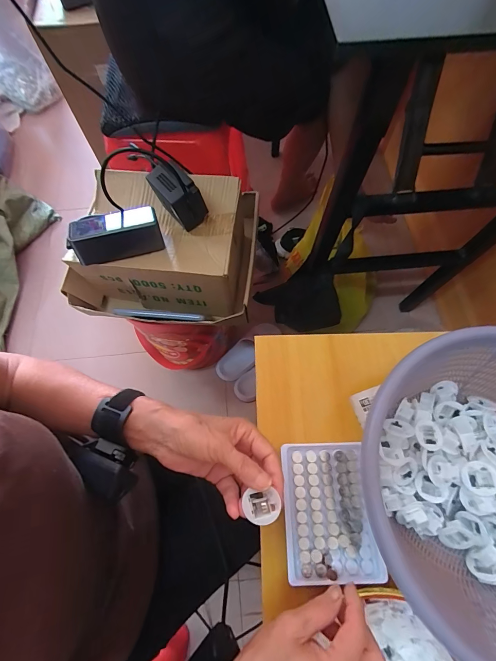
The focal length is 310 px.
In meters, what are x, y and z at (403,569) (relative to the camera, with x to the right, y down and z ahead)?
(0.127, 0.196, 0.256)

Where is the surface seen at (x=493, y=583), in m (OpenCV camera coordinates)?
(0.246, 0.253, 0.312)

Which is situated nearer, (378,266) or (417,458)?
(417,458)

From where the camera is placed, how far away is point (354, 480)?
0.34 meters

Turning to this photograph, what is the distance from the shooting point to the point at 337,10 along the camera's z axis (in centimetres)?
40.9

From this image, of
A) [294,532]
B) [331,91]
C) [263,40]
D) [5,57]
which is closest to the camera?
[294,532]

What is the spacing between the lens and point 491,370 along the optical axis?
36.6 centimetres

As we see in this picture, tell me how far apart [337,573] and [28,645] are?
0.844ft

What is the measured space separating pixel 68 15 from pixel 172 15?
0.49 metres

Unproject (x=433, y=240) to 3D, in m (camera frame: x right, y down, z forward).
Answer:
(0.627, -0.304, 1.057)

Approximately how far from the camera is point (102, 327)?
111.1 centimetres

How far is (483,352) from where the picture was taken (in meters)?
0.34

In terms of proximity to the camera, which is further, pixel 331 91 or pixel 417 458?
pixel 331 91

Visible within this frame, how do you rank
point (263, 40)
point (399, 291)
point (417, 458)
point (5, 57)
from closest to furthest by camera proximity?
point (417, 458) → point (263, 40) → point (399, 291) → point (5, 57)

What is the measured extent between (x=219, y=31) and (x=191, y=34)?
4.9cm

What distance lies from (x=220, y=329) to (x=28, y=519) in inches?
21.37

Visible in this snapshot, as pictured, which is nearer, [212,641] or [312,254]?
[212,641]

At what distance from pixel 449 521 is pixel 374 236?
92.1 centimetres

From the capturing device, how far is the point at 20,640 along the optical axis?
187 millimetres

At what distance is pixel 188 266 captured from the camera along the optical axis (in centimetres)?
48.0

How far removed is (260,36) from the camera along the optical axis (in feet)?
1.88

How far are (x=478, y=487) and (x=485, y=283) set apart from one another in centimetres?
65.9

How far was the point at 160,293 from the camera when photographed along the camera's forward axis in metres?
0.55
